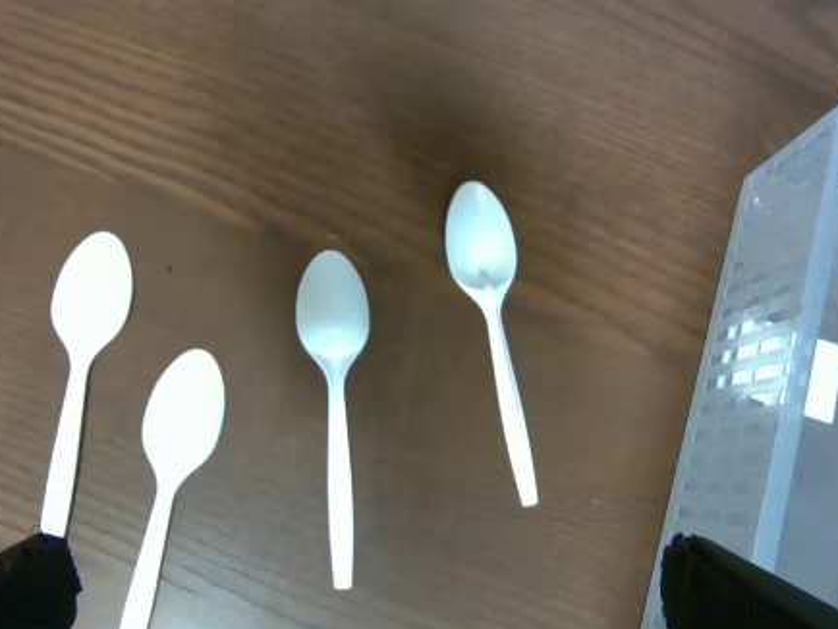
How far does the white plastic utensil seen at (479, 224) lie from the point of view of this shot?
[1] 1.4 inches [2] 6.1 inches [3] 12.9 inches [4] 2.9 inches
3
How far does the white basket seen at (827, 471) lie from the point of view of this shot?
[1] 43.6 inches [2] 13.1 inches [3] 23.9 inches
2
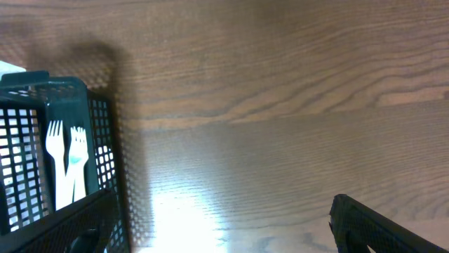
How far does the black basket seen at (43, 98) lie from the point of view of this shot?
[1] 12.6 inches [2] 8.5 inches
1
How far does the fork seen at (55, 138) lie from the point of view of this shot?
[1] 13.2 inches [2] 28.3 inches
1
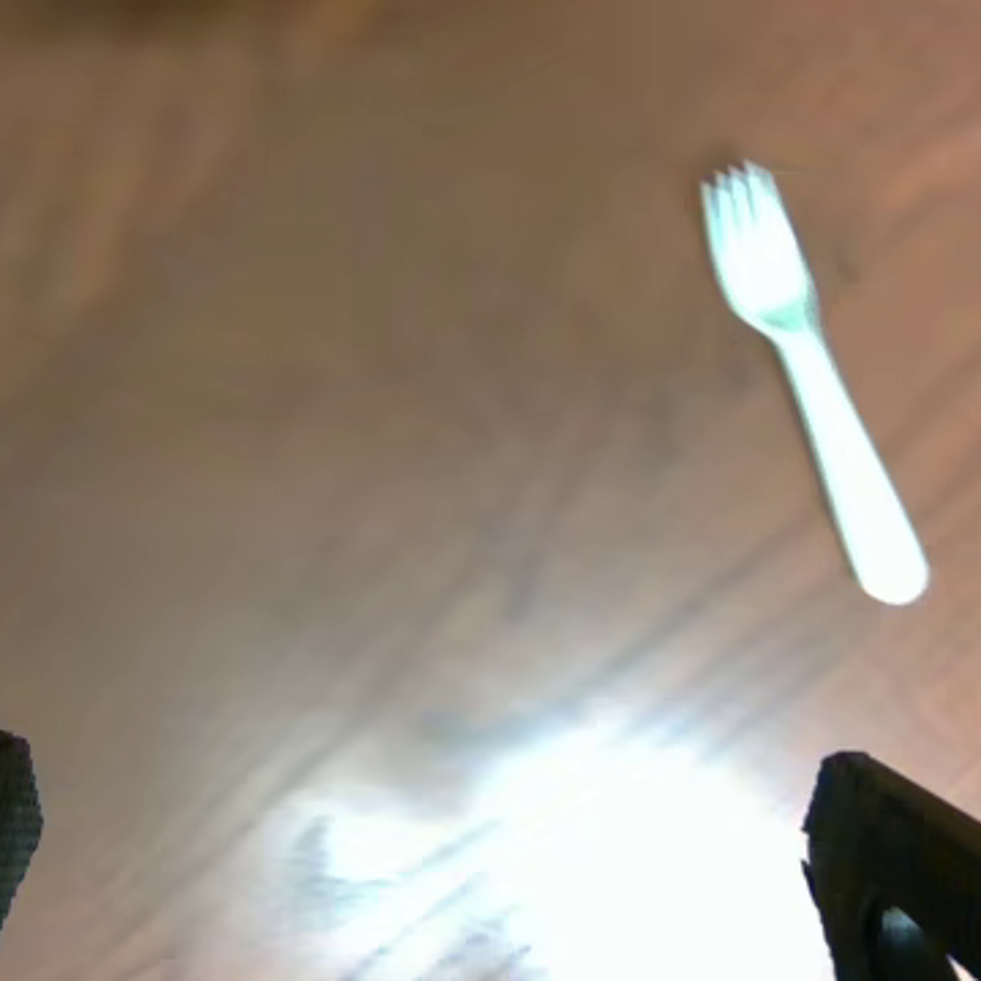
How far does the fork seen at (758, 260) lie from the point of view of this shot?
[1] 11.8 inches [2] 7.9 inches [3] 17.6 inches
1
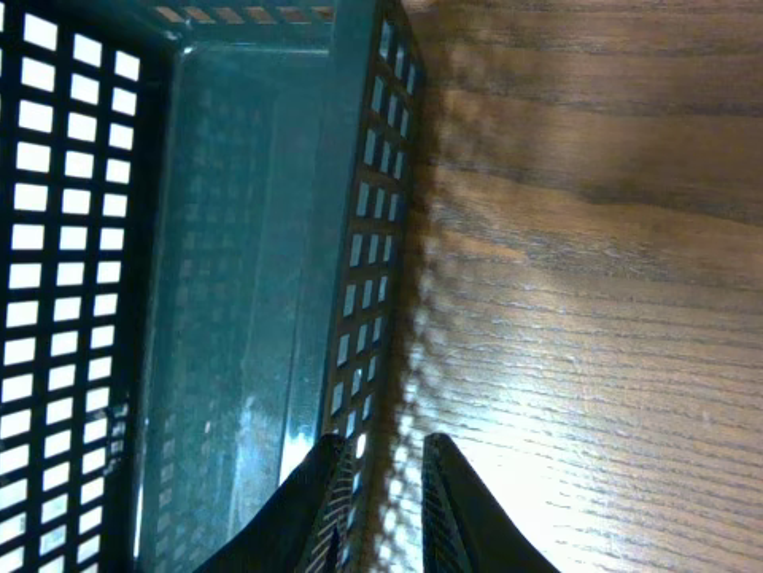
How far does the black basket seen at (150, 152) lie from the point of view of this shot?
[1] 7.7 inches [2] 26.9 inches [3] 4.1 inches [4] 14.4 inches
1
